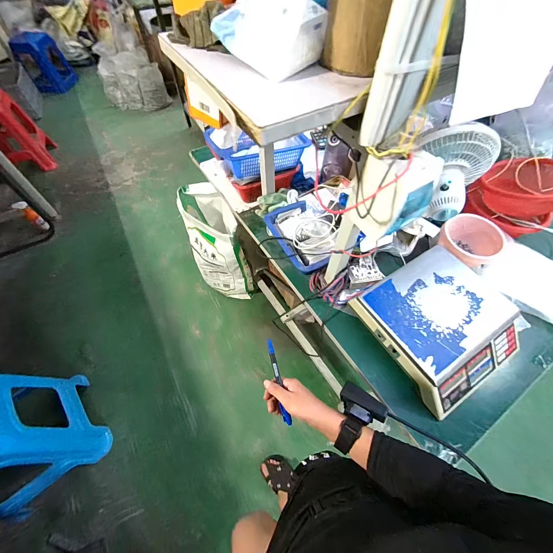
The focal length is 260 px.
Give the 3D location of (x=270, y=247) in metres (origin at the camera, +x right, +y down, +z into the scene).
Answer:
(-0.016, -0.085, 0.762)

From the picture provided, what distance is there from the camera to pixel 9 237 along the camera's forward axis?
1.568m

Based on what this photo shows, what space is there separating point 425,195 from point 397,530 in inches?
16.29

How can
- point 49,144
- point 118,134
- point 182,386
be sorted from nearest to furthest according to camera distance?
point 182,386 < point 49,144 < point 118,134

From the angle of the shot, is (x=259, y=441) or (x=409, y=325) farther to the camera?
(x=259, y=441)

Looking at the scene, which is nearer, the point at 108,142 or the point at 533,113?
the point at 533,113

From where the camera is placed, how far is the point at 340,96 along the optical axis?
11.92 inches

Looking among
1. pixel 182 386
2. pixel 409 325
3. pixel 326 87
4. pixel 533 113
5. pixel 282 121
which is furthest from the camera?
pixel 182 386

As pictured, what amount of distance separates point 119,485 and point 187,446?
26.8 centimetres

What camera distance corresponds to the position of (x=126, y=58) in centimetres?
206.9

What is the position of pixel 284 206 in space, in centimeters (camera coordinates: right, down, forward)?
(2.5, -20.8, 77.5)

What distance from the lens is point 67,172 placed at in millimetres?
1861

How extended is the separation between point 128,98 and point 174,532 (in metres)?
2.859

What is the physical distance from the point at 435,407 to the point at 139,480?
3.680 ft

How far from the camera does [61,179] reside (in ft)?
6.025

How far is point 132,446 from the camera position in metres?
1.084

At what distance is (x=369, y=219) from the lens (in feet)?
1.320

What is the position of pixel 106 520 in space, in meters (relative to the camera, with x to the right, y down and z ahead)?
(-0.610, 0.873, 0.936)

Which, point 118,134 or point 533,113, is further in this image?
point 118,134

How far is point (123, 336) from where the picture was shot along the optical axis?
1.312 m

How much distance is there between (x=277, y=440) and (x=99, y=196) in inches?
70.30

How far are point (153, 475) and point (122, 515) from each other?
0.139 m

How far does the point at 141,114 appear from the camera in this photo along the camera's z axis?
7.217 feet
